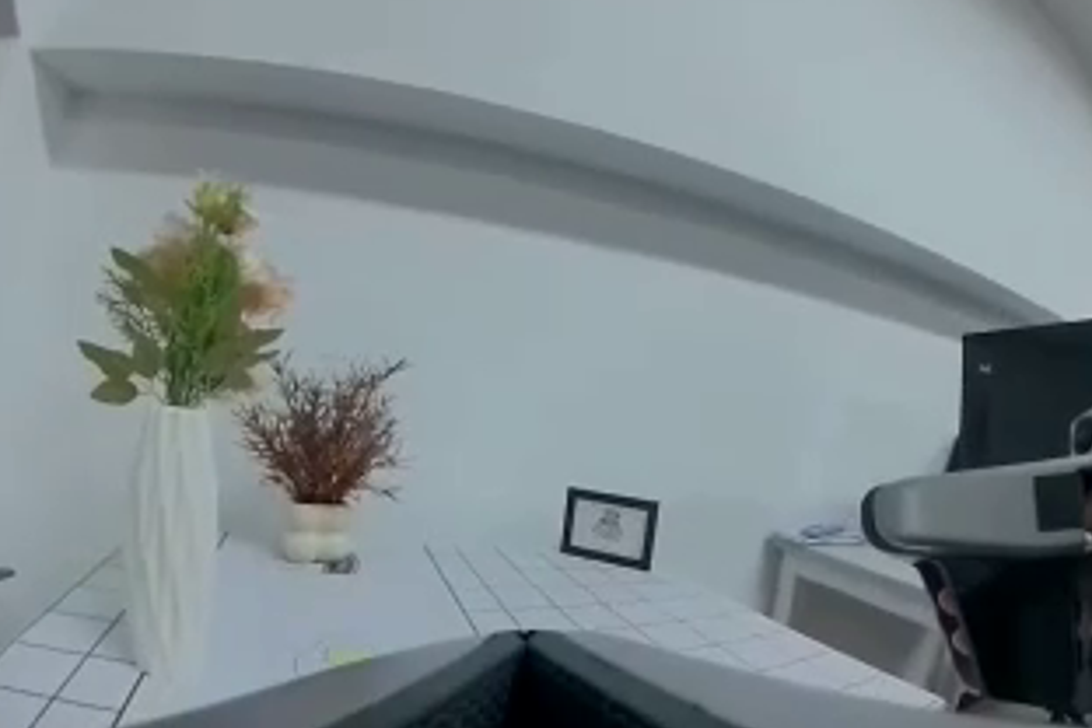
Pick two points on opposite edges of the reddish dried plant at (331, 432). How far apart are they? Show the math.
Physical span ≈ 20.6 cm
Endpoints: (242, 430), (396, 434)
Span in pixels = √((396 − 242)² + (434 − 430)²) = 154 px
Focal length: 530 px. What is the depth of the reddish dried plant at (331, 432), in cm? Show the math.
Distance from the camera = focal length × physical span ÷ span in pixels = 530 × 20.6 ÷ 154 = 70.9 cm
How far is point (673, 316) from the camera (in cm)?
107.8
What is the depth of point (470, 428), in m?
0.951
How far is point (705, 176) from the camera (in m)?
0.988
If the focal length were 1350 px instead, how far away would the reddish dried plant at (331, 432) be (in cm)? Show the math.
Distance from the camera = focal length × physical span ÷ span in pixels = 1350 × 20.6 ÷ 154 = 180.6 cm
